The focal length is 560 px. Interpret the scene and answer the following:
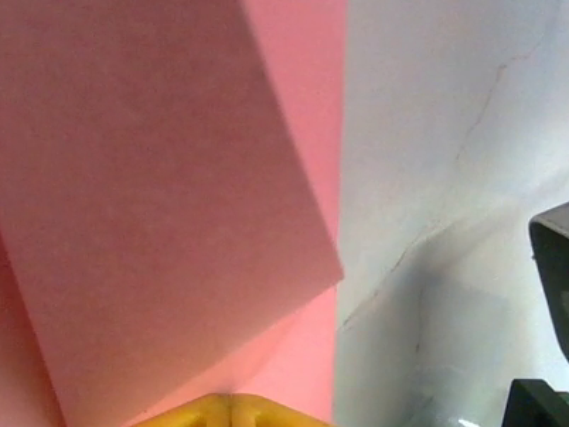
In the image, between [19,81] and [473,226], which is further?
[473,226]

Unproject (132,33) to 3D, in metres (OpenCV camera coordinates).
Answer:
(-0.017, -0.021, 0.062)

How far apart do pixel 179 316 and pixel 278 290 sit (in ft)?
0.075

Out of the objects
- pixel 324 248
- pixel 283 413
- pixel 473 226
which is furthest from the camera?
pixel 473 226

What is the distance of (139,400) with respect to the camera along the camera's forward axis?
0.253ft

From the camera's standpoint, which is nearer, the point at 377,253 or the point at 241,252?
the point at 241,252

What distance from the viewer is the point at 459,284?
16.9cm

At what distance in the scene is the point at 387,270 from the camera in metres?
0.130

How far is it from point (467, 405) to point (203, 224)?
0.165m

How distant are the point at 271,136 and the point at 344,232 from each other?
0.033 m

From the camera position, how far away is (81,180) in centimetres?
6.1

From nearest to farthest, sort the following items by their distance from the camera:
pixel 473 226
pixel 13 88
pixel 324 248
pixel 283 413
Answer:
pixel 13 88
pixel 283 413
pixel 324 248
pixel 473 226

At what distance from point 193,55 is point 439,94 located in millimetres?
75

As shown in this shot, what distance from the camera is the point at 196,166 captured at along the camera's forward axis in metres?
0.075

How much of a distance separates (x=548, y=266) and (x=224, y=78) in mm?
88

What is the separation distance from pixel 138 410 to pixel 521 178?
6.12 inches

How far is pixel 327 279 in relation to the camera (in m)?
0.110

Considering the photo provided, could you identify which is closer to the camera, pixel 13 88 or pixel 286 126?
pixel 13 88

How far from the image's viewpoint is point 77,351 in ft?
0.219

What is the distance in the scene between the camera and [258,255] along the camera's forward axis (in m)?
0.091

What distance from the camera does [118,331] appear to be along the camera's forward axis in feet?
0.233

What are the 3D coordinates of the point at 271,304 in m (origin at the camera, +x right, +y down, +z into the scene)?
(-0.002, 0.016, 0.097)

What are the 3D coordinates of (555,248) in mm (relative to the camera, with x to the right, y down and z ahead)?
(55, 7, 120)
